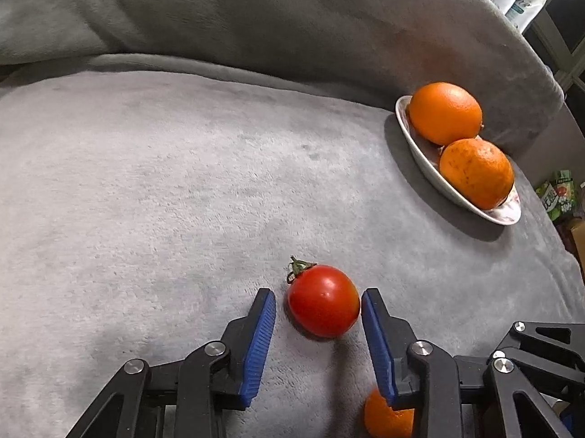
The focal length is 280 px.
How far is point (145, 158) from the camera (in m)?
0.138
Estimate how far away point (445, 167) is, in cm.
22.4
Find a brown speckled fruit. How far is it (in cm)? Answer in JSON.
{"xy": [476, 167], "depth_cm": 19.7}
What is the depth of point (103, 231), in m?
0.106
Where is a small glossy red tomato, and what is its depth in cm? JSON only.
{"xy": [323, 298], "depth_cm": 11.1}
